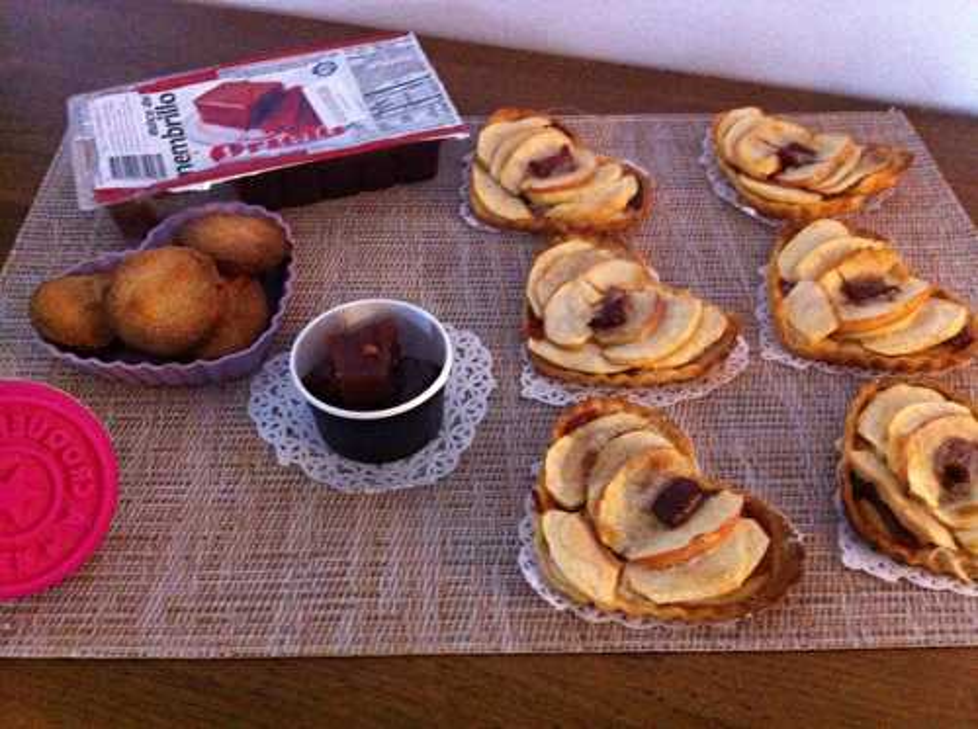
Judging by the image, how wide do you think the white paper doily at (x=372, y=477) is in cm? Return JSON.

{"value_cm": 9.1}

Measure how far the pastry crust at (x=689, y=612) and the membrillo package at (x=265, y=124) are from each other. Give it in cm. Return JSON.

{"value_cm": 30.9}

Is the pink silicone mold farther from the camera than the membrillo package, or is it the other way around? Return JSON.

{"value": "membrillo package"}

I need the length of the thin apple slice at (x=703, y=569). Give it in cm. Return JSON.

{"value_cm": 5.2}

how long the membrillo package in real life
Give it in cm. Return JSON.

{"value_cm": 17.8}

